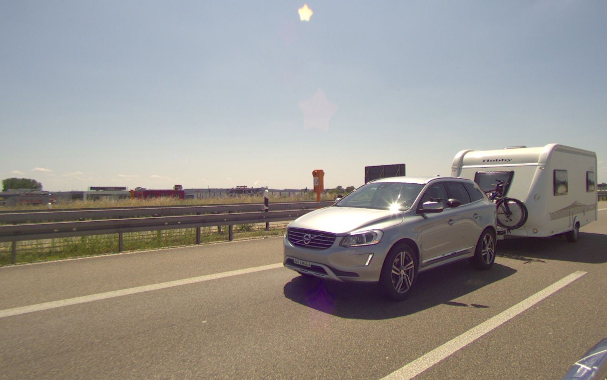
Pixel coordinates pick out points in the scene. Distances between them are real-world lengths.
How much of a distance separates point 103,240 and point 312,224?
242 inches

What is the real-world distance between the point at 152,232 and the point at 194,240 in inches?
45.0

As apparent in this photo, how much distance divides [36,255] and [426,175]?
8298mm

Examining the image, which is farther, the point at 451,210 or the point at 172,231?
the point at 172,231

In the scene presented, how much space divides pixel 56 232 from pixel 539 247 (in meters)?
10.8

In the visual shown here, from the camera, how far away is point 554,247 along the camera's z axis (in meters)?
8.93

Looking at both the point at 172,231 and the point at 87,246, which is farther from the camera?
the point at 172,231

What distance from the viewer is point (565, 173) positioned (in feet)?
31.3

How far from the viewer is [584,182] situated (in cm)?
1051

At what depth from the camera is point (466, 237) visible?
6.16m

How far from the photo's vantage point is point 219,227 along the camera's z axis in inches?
444

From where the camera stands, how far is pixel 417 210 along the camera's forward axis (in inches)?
215

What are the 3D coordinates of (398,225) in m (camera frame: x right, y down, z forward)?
(1.25, 0.45, 4.90)

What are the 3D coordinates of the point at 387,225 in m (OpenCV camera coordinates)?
(1.11, 0.45, 4.95)

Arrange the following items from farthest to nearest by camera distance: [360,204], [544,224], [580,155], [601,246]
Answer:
[580,155] → [601,246] → [544,224] → [360,204]

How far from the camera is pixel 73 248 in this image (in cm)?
828

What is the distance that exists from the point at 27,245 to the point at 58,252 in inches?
31.0

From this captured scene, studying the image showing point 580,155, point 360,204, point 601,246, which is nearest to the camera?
point 360,204

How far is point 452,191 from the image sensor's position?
251 inches

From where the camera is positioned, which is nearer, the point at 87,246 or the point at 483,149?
the point at 87,246

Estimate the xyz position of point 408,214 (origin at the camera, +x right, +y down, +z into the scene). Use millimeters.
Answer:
(1480, 334, 5293)

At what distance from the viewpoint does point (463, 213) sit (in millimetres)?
6028

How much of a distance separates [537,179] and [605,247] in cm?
238
